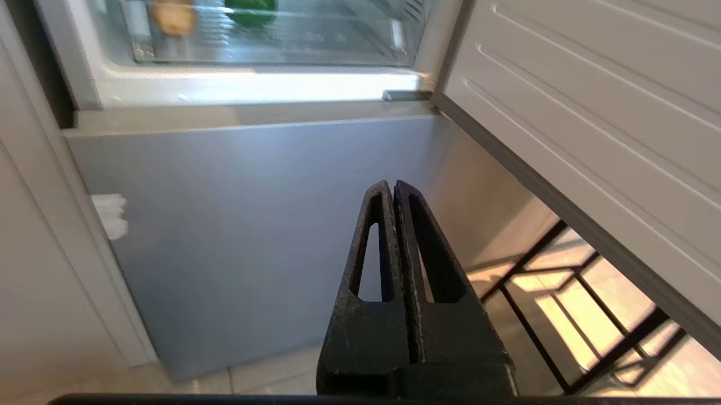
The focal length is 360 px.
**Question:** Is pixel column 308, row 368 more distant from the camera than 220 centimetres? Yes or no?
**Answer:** No.

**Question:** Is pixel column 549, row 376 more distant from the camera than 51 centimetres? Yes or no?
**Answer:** Yes.

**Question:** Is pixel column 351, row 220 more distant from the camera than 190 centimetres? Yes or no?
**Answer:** No.

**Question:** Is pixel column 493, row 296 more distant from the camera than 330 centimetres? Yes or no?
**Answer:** No.

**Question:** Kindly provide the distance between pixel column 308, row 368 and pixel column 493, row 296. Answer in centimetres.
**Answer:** 71.7

